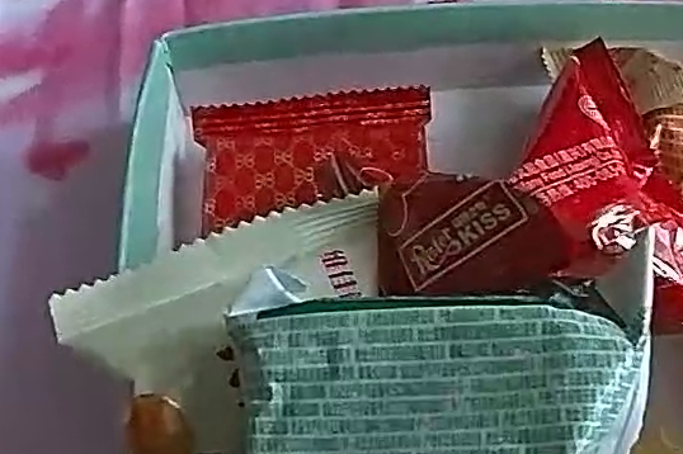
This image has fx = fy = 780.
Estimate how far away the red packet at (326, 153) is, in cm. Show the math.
Actual size ≈ 5.5 cm
Opposite edges: (204, 170), (424, 140)
Size in pixels = √((424 − 204)² + (170 − 140)²) = 222 px
Distance from the camera = focal length × actual size / size in pixels = 780 × 5.5 / 222 = 19.3 cm
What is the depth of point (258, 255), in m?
0.142
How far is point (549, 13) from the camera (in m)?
0.198
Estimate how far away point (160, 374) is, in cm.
12.5
